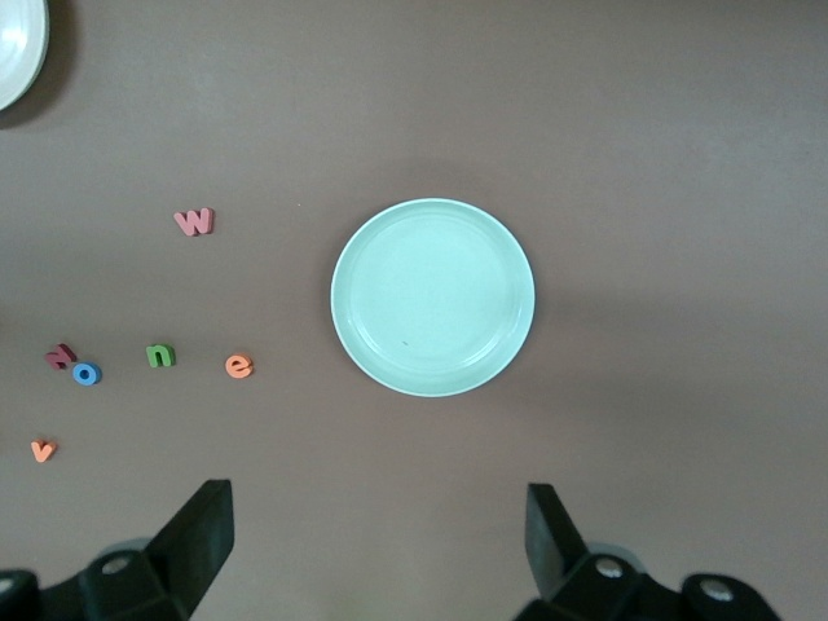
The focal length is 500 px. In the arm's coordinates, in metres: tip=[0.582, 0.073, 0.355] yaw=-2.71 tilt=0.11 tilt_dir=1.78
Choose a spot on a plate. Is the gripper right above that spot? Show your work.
Plate: pixel (432, 287)
Spot straight below the gripper: (411, 294)
Error right in the picture: about 0.022 m
Error up in the picture: about 0.007 m
Picture right, in the arm's axes = (cos(yaw), sin(yaw)) = (cos(-2.71), sin(-2.71)) = (-0.908, -0.418)
Picture up, in the arm's axes = (-sin(yaw), cos(yaw)) = (0.418, -0.908)
Move = error right * picture right + error up * picture up = 0.022 * (-0.908, -0.418) + 0.007 * (0.418, -0.908) = (-0.017, -0.016) m
New position = tip + move = (0.582, 0.073) + (-0.017, -0.016) = (0.565, 0.057) m
Distance to move = sqrt((-0.017)^2 + (-0.016)^2) = 0.023 m
Lined up (within 0.02 m)? 0.023 >= 0.02, so no
